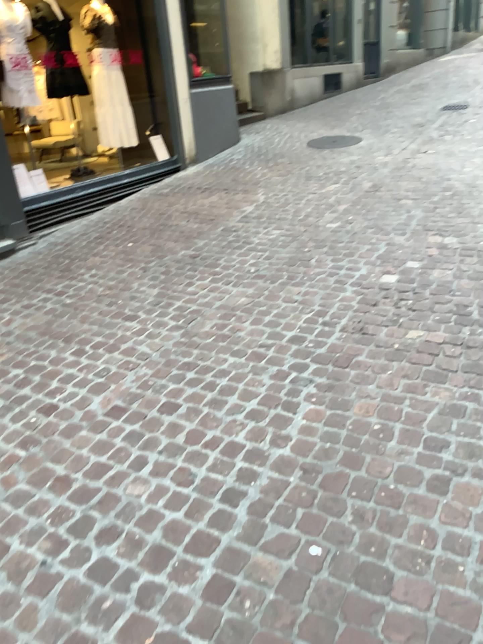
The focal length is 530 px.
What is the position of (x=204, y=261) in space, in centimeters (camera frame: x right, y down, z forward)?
(-27, -40, 394)

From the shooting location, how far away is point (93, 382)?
8.67ft

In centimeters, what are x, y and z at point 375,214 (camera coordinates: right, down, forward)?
(111, -83, 435)

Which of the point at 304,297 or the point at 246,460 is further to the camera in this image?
the point at 304,297

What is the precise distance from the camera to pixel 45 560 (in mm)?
1715

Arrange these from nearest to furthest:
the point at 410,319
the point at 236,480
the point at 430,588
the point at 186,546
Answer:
the point at 430,588, the point at 186,546, the point at 236,480, the point at 410,319

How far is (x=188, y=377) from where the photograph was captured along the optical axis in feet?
8.49

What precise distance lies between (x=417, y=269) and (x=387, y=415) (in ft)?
4.81

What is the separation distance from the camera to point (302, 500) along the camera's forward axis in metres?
1.81

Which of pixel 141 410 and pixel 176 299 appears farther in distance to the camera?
pixel 176 299

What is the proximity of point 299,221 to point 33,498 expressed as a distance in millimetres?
3144

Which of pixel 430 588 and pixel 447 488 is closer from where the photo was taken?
pixel 430 588

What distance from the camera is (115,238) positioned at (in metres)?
4.62

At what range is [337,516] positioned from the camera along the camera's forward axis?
173 centimetres

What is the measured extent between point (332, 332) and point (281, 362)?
14.7 inches

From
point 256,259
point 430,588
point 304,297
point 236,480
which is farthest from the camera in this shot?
point 256,259

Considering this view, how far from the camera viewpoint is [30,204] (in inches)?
188

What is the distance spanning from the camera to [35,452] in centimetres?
222

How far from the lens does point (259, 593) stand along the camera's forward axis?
59.7 inches

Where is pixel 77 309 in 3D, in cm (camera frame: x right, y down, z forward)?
(-106, -4, 343)

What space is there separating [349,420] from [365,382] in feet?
0.90

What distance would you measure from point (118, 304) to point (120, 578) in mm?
2062

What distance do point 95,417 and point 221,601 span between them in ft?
3.66
